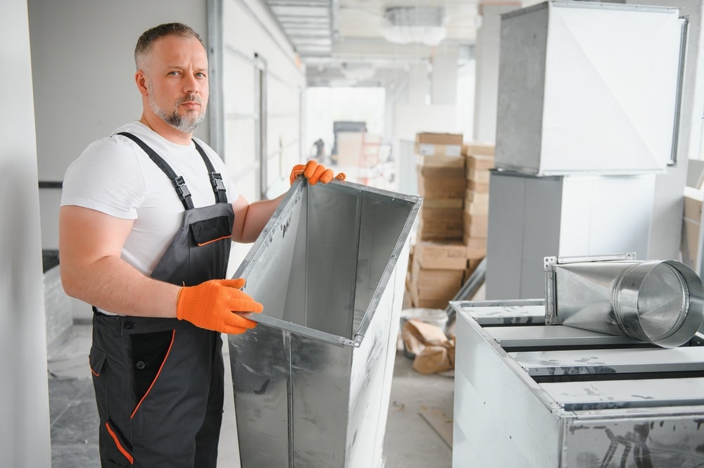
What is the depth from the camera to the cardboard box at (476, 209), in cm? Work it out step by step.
Edges: (464, 207), (488, 209)
Physical size across the line of sight ≈ 22.6 cm
Size in pixels = √((488 - 464)² + (209 - 207)²) = 24 px
Focal length ≈ 570 px
Depth = focal length · physical size / size in pixels = 570 · 22.6 / 24 = 536.8 cm
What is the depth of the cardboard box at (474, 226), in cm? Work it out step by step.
Edges: (475, 214), (475, 237)
Physical size across the line of sight ≈ 21.6 cm
Size in pixels = 237 - 214 = 23 px
Depth = focal length · physical size / size in pixels = 570 · 21.6 / 23 = 535.3 cm
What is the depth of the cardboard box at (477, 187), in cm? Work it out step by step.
Edges: (466, 185), (488, 188)
Physical size across the line of sight ≈ 20.1 cm
Size in pixels = √((488 - 466)² + (188 - 185)²) = 22 px
Depth = focal length · physical size / size in pixels = 570 · 20.1 / 22 = 520.8 cm
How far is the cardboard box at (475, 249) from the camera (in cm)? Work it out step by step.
Edges: (464, 242), (486, 242)
Physical size across the line of sight ≈ 21.7 cm
Size in pixels = 486 - 464 = 22 px
Depth = focal length · physical size / size in pixels = 570 · 21.7 / 22 = 562.2 cm
